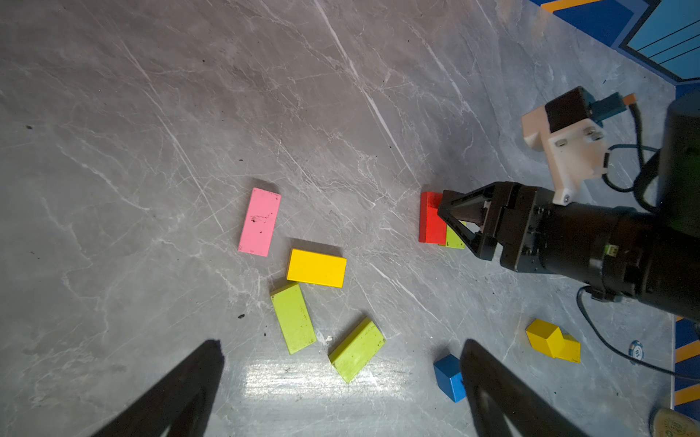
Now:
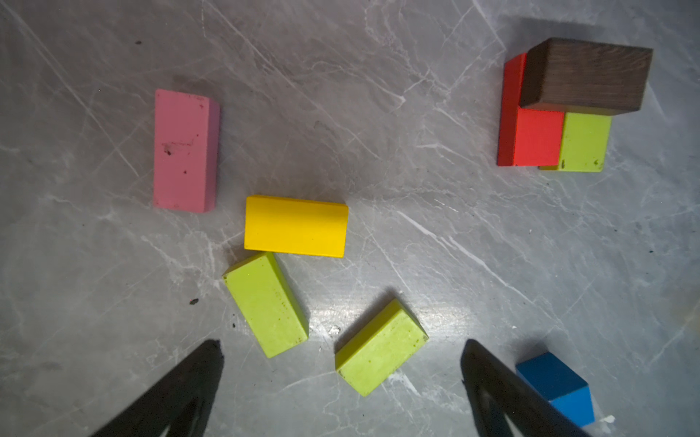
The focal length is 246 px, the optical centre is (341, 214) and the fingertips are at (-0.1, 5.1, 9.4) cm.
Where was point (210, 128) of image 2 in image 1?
[277, 210]
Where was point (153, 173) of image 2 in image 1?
[241, 231]
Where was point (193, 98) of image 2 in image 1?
[273, 194]
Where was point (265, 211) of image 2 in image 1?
[302, 257]
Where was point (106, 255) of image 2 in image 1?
[188, 281]
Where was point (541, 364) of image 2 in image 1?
[447, 362]
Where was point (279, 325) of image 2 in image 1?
[300, 330]
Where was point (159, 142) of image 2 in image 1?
[249, 215]
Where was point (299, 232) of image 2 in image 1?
[319, 271]
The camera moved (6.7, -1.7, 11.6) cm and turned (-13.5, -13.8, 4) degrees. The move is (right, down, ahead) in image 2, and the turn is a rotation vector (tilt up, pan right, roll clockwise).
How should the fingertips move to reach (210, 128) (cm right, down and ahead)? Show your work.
In image 1: (277, 210)
Lens distortion: small
With the camera's turn undone = (277, 210) rotated by (13.5, 13.8, -4) degrees = (335, 154)
Disparity in x = 335 − 210 = 125 px
Pixels from centre = 335 − 341 = -6 px
Depth = (focal length × move right − pixels from centre × move ahead) / disparity = (246 × 6.7 − (-6) × 11.6) / 125 = (1648.2 − (-69.6)) / 125 = 1717.8 / 125 = 13.7 cm
Right of the camera ≈ -7.2 cm
Down from the camera ≈ -4.5 cm
Offset = (right, down, depth) − fingertips = (-7.2, -4.5, 13.7) − (-0.1, 5.1, 9.4) = (-7.1, -9.6, 4.3) cm
Between the fingers? no
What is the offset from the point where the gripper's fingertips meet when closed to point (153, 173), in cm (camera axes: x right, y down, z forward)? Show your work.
In image 1: (241, 231)
Lens distortion: small
With the camera's turn undone = (241, 231) rotated by (13.5, 13.8, -4) degrees = (304, 178)
Disparity in x = 304 − 153 = 151 px
Pixels from centre = 304 − 341 = -37 px
Depth = (focal length × move right − pixels from centre × move ahead) / disparity = (246 × 6.7 − (-37) × 11.6) / 151 = (1648.2 − (-429.2)) / 151 = 2077.4 / 151 = 13.8 cm
Right of the camera ≈ -10.5 cm
Down from the camera ≈ -2.1 cm
Offset = (right, down, depth) − fingertips = (-10.5, -2.1, 13.8) − (-0.1, 5.1, 9.4) = (-10.4, -7.2, 4.4) cm
Between the fingers? no
